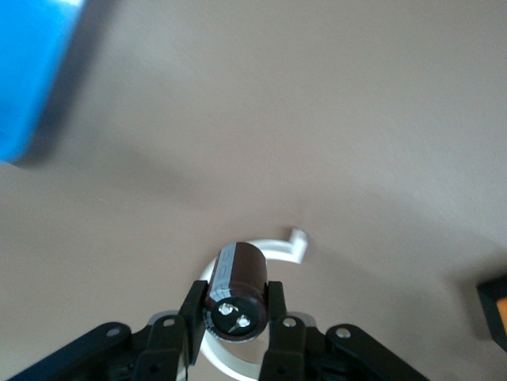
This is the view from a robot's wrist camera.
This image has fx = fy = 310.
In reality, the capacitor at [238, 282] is 2.6 centimetres wide.
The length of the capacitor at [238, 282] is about 5.2 centimetres.
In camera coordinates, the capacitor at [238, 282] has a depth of 13.6 centimetres.
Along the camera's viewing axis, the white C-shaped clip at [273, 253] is 29.9 centimetres out.
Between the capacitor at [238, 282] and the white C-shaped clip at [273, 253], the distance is 16.6 centimetres.
